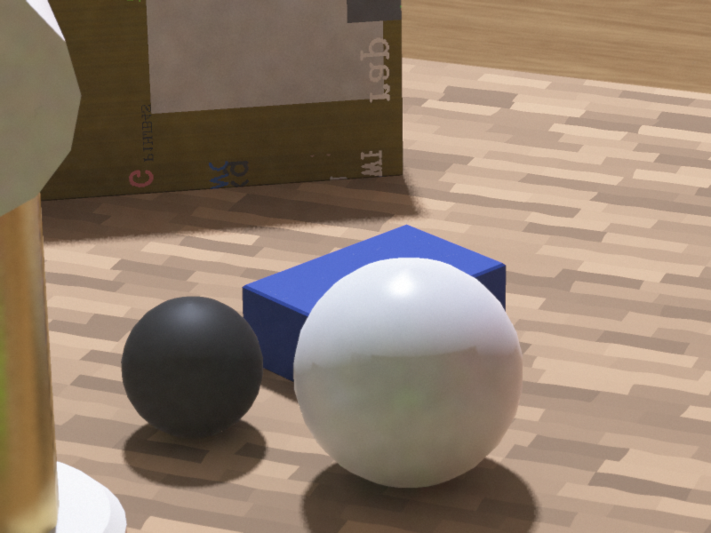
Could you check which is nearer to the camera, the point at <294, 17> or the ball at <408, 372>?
The ball at <408, 372>
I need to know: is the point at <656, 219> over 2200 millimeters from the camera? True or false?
False
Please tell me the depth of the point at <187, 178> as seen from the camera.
1094 millimeters
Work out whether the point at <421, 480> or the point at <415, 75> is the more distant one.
The point at <415, 75>
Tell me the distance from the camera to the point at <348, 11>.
1078 millimeters
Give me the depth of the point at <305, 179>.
1101 millimeters
